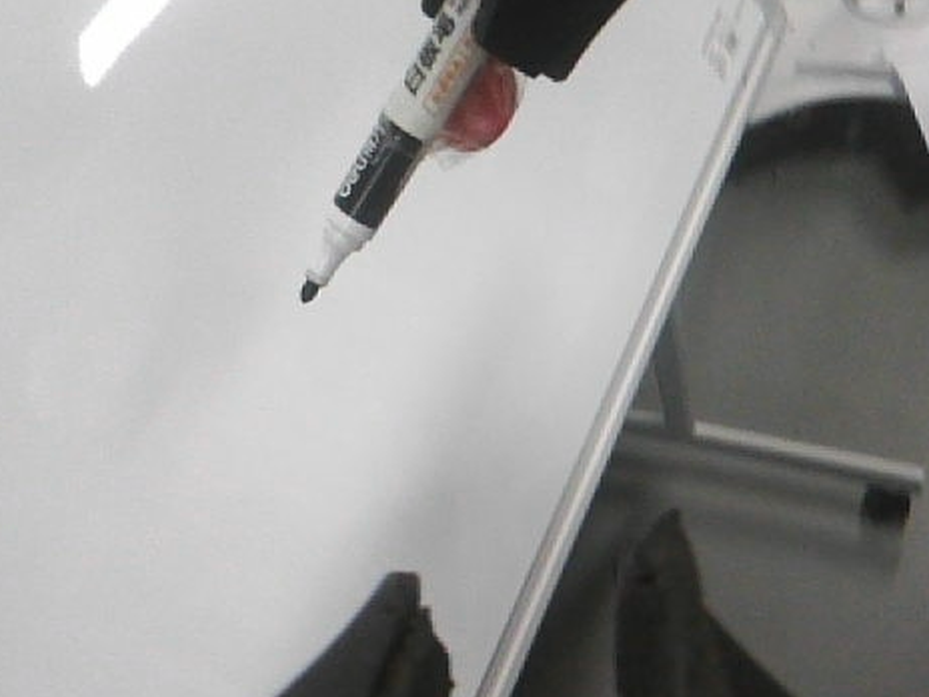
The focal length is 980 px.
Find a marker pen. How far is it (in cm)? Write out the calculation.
Position in the image: (435, 81)
Opposite edges: (370, 136), (417, 163)
Size in the image = √((417 - 370)² + (163 - 136)²) = 54 px
Physical size ≈ 1.4 cm
Depth = focal length × physical size / size in the image = 980 × 1.4 / 54 = 25.4 cm
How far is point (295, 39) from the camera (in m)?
0.428
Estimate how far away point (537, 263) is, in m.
0.510
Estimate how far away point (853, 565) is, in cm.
129.1
